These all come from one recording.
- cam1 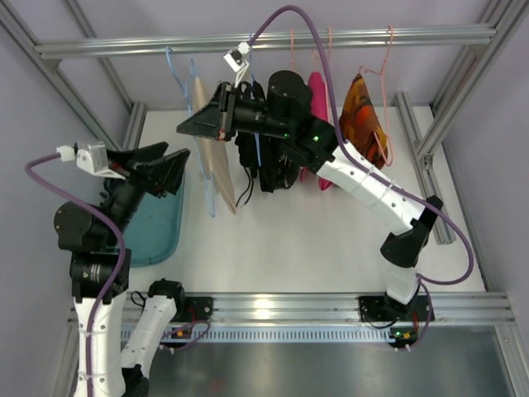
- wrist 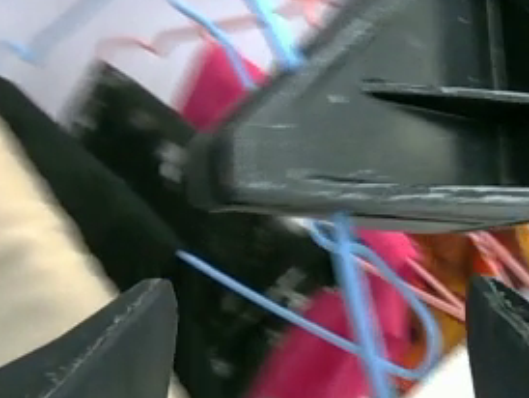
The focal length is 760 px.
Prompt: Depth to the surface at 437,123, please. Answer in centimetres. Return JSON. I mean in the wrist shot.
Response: {"estimate_cm": 15.9}

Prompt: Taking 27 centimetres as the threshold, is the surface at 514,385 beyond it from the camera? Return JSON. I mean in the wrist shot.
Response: {"estimate": false}

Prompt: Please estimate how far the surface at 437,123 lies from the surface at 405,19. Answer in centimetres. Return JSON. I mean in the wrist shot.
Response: {"estimate_cm": 2.3}

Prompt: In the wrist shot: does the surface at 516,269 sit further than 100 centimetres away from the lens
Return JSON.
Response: {"estimate": false}

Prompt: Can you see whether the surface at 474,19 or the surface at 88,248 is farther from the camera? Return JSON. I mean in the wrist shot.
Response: {"estimate": "surface at 88,248"}

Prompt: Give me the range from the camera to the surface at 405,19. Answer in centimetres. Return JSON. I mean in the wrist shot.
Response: {"estimate_cm": 16.0}

